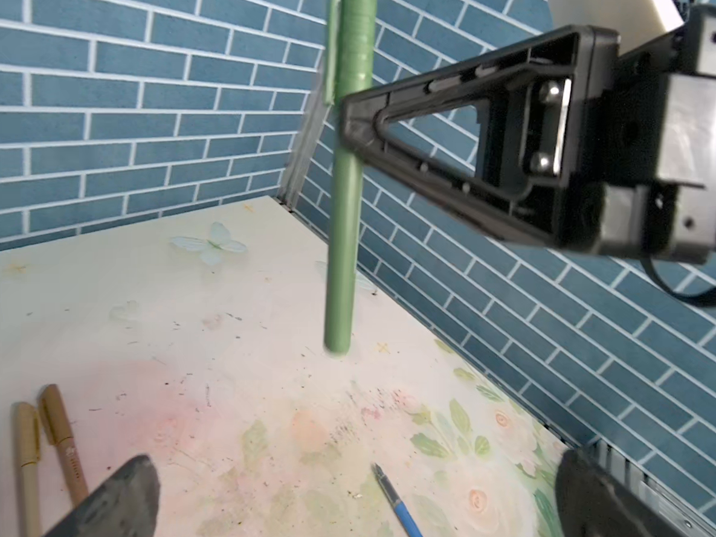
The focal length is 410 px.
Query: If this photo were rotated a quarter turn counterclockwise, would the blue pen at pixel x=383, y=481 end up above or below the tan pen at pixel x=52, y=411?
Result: above
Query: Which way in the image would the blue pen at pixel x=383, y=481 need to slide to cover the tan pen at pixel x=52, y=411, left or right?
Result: left
